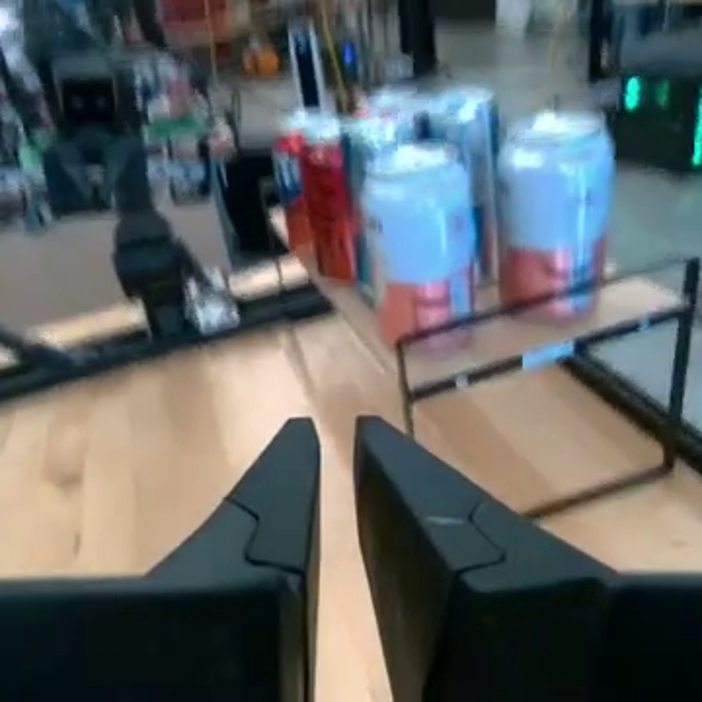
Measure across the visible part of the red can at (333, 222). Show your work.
Real size: about 12.8 cm
Opposite edges: (315, 121), (344, 280)
Size in pixels = sqrt((344 - 315)^2 + (280 - 121)^2) = 162 px
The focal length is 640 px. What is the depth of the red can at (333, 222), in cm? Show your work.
Distance = focal length * real size / size in pixels = 640 * 12.8 / 162 = 50.6 cm
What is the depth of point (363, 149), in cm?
43.4
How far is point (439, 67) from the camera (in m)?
5.123
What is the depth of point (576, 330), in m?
0.402
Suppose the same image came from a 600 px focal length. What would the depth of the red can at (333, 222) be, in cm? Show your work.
Distance = focal length * real size / size in pixels = 600 * 12.8 / 162 = 47.4 cm
